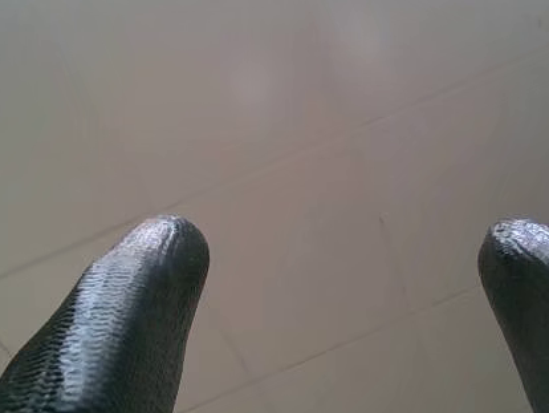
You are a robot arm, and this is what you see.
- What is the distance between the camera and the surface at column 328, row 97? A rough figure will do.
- It's about 46 cm away.
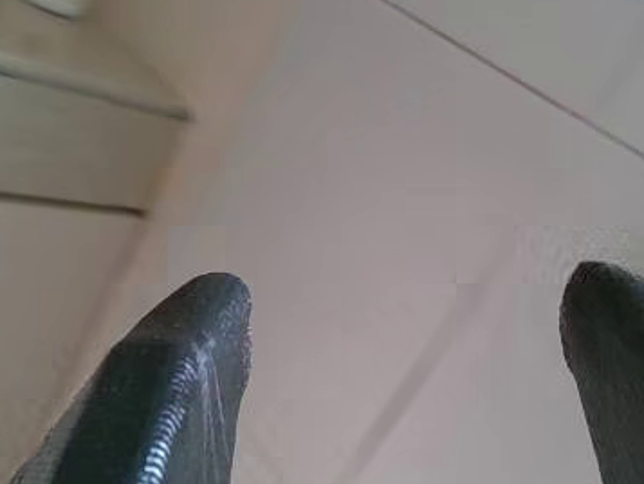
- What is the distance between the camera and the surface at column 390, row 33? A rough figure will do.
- It's about 39 cm away.
